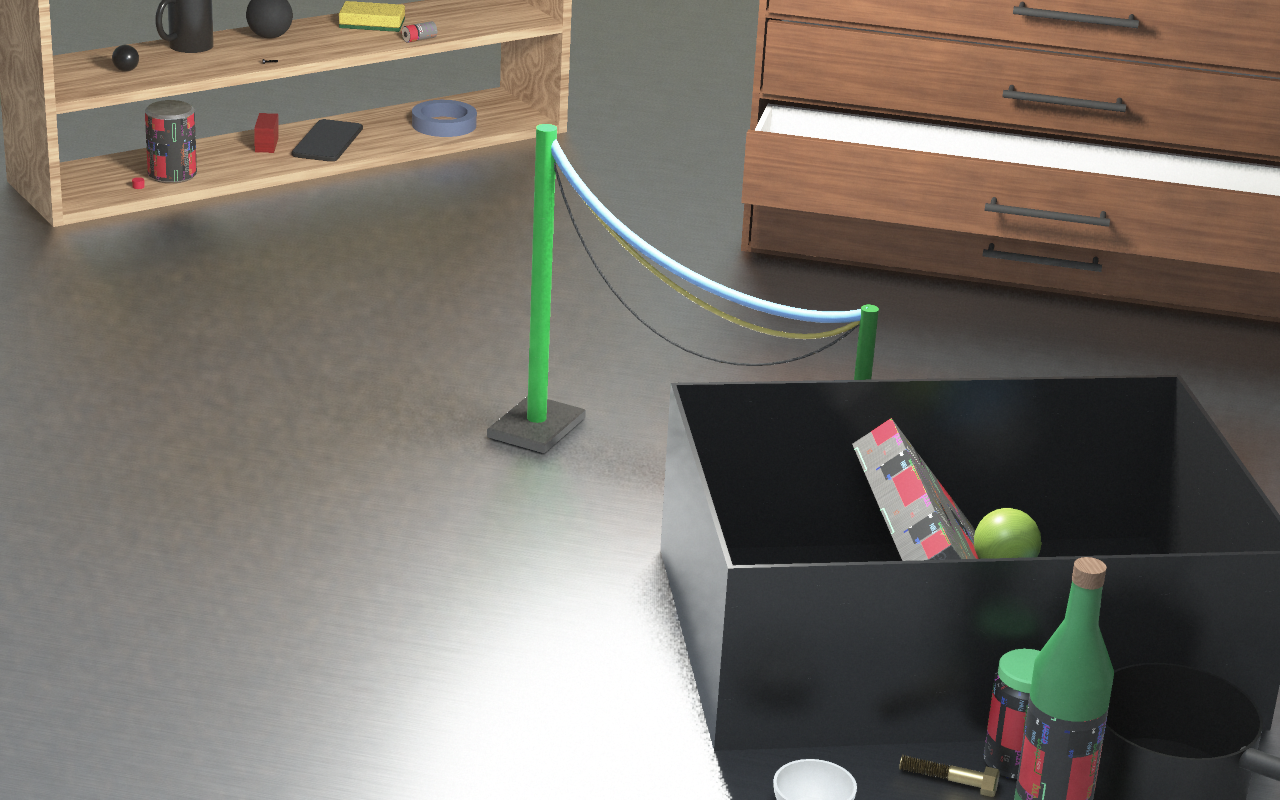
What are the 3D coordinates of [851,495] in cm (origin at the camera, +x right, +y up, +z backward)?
(24.7, -11.2, -286.2)

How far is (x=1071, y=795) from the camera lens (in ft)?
7.792

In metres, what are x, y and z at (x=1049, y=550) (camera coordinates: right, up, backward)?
(0.486, -0.179, -2.905)

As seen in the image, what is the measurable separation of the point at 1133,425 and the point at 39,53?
1.644 metres

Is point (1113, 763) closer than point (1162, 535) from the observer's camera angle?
Yes

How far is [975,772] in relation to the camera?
2.473 metres

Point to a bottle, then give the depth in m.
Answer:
(1068, 699), 2.324 m

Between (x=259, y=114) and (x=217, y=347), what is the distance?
0.721m

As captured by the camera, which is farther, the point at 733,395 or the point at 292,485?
the point at 292,485

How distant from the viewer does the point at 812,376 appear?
10.787 ft

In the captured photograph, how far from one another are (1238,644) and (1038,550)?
24.4 cm

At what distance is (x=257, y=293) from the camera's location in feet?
11.257

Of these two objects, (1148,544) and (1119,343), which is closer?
(1148,544)

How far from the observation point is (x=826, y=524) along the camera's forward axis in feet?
9.435

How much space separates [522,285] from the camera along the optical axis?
3498mm

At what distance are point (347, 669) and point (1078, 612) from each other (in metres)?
0.794

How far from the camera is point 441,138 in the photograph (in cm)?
394.2

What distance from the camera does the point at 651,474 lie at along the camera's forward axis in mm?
3027
